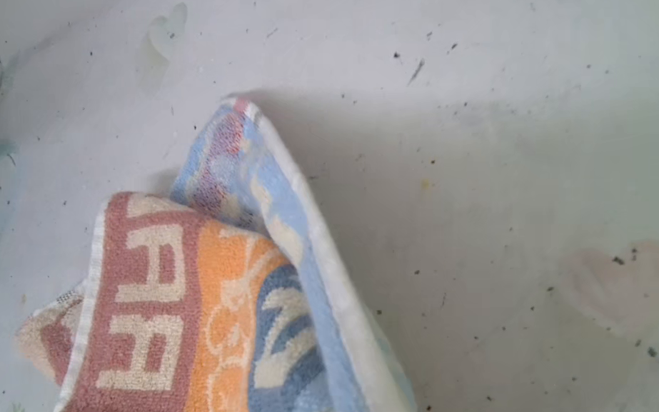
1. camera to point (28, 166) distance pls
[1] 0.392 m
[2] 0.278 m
[1] 0.392 m
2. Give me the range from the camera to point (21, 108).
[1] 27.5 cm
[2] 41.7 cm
[2] 41.7 cm
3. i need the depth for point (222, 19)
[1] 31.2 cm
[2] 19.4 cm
[1] 31.2 cm
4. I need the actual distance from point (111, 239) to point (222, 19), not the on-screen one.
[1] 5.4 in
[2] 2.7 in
[1] 5.4 in
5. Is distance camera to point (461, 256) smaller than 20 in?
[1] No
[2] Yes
[2] Yes
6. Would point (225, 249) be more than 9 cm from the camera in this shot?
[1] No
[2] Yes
[2] Yes
